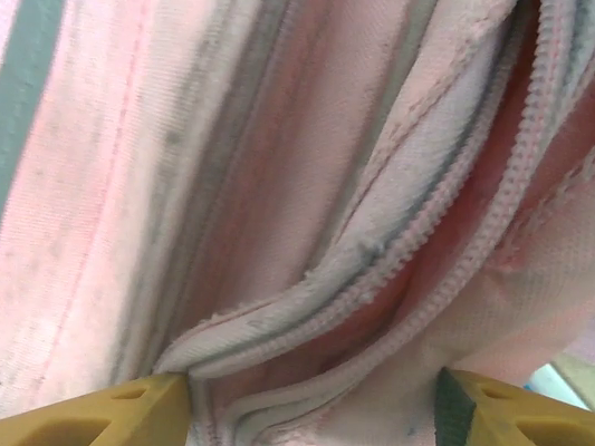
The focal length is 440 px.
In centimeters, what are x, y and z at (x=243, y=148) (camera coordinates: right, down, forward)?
(-1.1, -1.5, 9.0)

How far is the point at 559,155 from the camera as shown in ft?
0.242

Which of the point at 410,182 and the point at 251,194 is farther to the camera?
the point at 251,194

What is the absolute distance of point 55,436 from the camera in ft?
0.236

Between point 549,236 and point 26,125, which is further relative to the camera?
point 26,125

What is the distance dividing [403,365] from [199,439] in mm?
48

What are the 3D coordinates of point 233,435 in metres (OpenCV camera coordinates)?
(-0.015, 0.049, 0.099)

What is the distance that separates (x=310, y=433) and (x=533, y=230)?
2.64 inches

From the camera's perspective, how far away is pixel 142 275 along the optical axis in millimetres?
100

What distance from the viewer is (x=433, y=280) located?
0.252 feet

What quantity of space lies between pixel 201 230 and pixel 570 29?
0.246 ft

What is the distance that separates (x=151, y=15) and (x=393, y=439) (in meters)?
0.107

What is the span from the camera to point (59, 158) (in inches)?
4.31

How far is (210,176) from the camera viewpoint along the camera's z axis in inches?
3.57

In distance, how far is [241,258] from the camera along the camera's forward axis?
9.8cm

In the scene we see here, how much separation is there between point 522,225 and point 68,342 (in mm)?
111

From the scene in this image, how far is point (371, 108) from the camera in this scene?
0.083m

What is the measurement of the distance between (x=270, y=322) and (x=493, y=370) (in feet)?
0.164

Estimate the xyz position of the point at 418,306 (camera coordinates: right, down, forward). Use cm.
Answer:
(2.2, 1.5, 7.8)

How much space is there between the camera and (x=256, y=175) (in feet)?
0.308

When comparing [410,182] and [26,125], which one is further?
[26,125]
